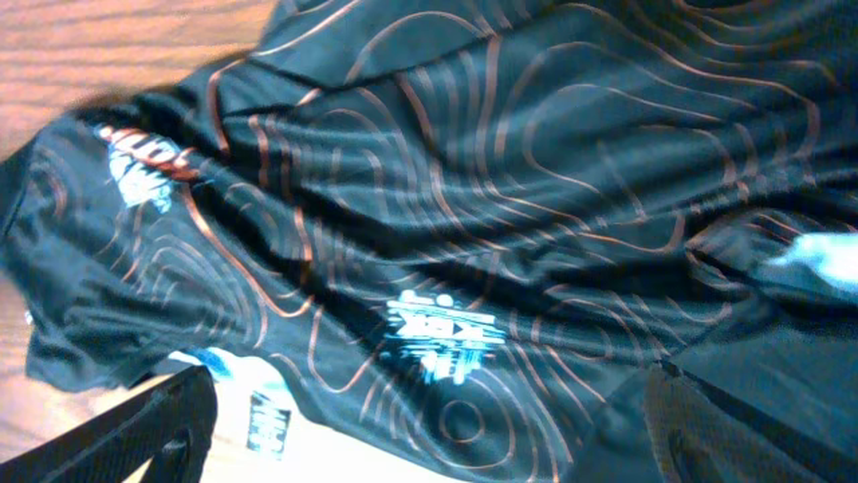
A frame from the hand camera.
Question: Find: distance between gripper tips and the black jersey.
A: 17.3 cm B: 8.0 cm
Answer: A

